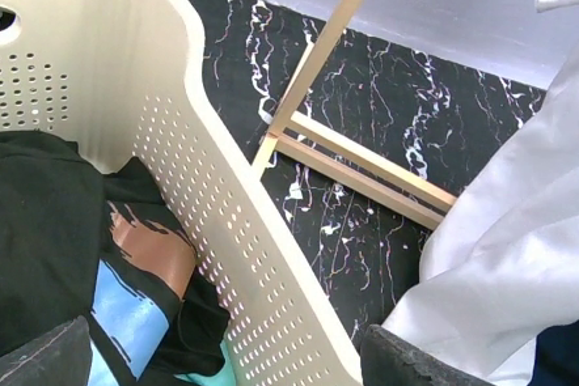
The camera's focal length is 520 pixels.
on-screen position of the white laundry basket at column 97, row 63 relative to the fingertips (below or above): above
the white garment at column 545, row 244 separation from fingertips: 26.3 cm
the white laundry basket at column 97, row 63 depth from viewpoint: 33.6 cm
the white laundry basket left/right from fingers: left 8.7 cm
